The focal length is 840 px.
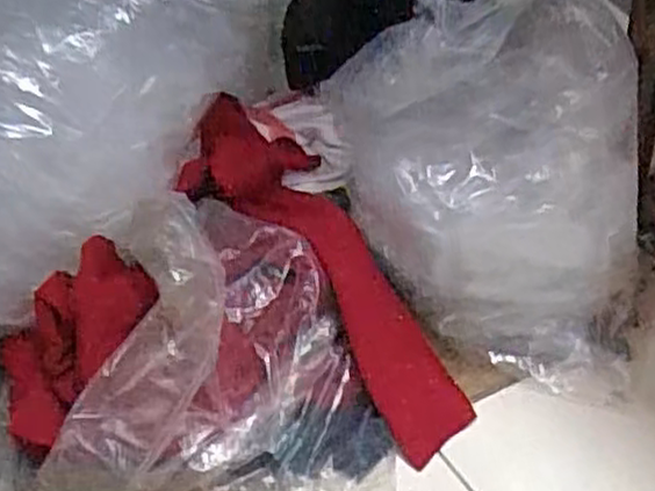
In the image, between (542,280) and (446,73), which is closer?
(446,73)

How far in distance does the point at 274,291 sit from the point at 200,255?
76 millimetres

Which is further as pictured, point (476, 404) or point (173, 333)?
point (476, 404)

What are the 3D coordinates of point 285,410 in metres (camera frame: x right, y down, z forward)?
(-0.032, 0.123, 0.628)

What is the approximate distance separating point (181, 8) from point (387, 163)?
0.202 metres

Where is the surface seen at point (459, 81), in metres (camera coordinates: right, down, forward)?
(0.093, -0.116, 0.601)

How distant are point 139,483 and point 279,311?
15.7 centimetres

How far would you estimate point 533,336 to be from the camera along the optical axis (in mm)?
697

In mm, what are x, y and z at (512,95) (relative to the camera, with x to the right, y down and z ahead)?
(140, -113, 642)

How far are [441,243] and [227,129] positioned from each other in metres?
0.202

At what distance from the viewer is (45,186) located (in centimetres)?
60.8

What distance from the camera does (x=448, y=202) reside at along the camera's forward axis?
2.019 ft

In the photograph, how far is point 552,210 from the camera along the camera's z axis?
0.603m

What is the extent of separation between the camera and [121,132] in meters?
0.626

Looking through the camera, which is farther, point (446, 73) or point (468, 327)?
point (468, 327)

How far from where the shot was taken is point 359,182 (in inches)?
27.11

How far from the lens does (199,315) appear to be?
22.77 inches

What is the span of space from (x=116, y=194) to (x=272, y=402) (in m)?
0.195

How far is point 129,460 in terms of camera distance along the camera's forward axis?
57.2 cm

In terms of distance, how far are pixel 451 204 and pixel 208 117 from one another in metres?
0.210

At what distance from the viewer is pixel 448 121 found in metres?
0.638
